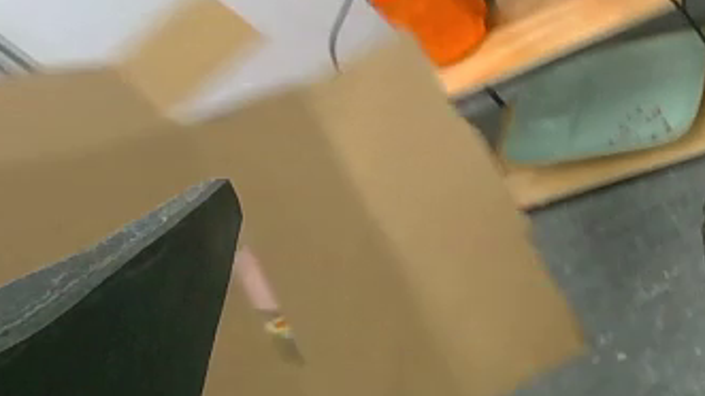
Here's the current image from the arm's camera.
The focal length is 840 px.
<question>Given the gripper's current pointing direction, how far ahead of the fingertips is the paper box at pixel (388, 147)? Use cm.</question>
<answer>12.3 cm</answer>
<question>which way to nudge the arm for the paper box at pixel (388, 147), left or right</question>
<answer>left</answer>
